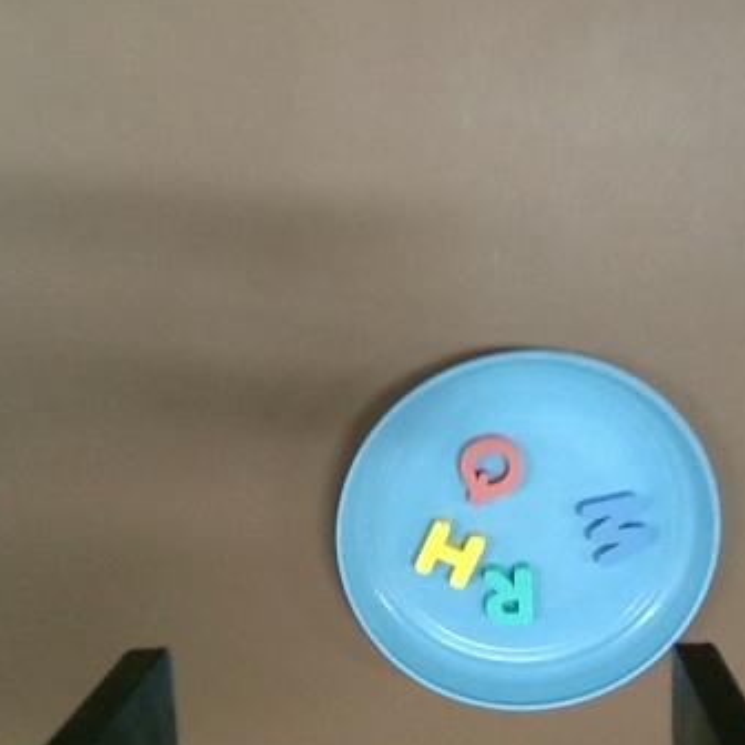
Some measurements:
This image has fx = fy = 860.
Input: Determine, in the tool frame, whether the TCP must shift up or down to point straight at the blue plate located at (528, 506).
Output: down
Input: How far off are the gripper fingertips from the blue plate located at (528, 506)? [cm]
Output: 29.5
